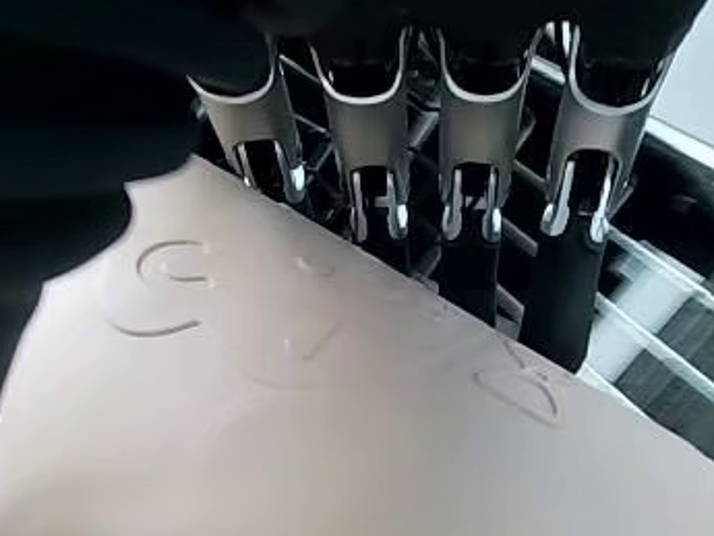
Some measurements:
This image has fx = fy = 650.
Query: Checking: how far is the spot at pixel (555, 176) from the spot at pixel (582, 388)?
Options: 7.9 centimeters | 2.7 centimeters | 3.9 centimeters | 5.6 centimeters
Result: 3.9 centimeters
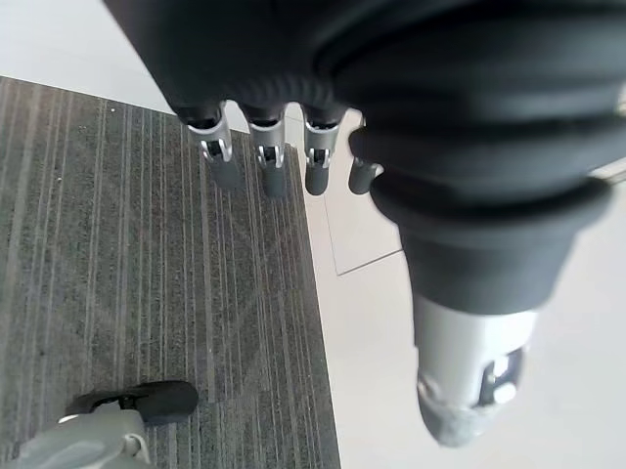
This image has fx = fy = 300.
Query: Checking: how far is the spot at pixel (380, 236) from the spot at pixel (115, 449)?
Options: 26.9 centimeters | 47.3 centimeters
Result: 47.3 centimeters
